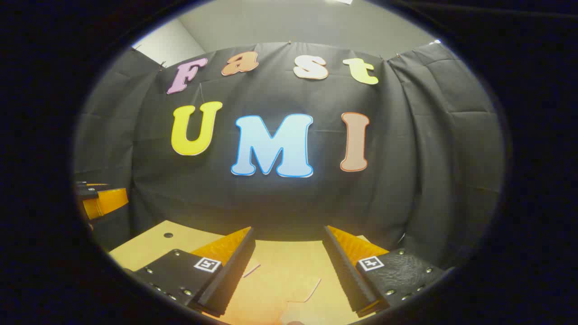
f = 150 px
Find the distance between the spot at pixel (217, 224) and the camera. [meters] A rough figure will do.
Roughly 0.62 m from the viewpoint.
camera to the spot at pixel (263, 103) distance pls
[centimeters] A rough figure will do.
The spot at pixel (263, 103) sits about 66 cm away.
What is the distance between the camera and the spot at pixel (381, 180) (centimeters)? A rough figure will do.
Estimated at 63 cm.
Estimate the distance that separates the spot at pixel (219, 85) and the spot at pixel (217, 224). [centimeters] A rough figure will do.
That's roughly 89 cm.
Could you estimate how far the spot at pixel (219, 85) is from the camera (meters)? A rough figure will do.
0.67 m, roughly.
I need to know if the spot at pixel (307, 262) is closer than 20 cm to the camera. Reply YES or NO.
NO
